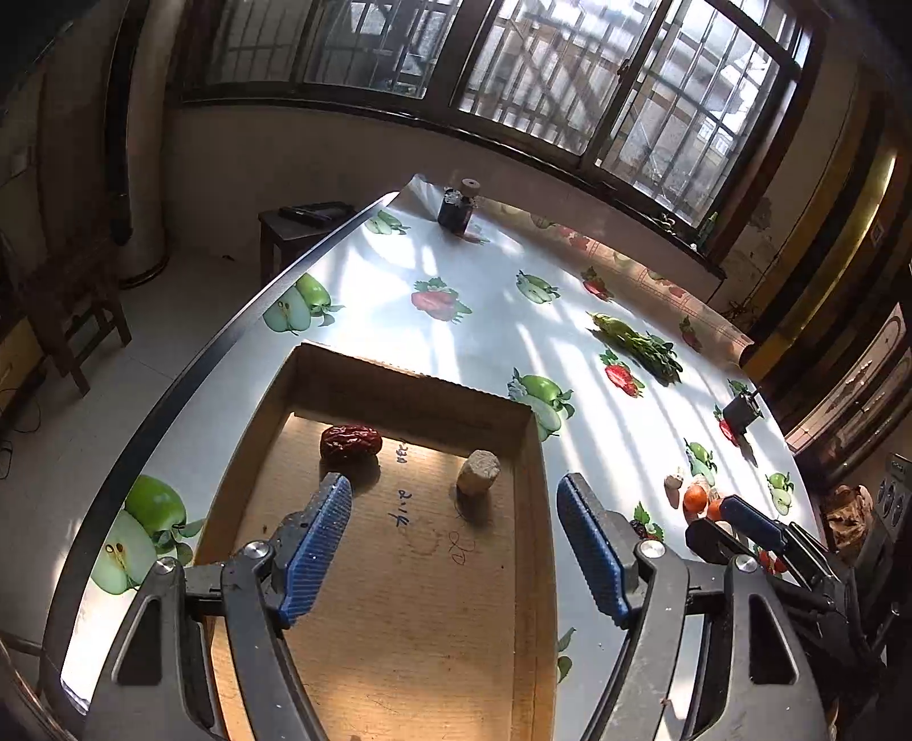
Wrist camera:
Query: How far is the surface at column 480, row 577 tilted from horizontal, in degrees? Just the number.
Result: 3
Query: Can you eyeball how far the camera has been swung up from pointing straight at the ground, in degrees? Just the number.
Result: 48
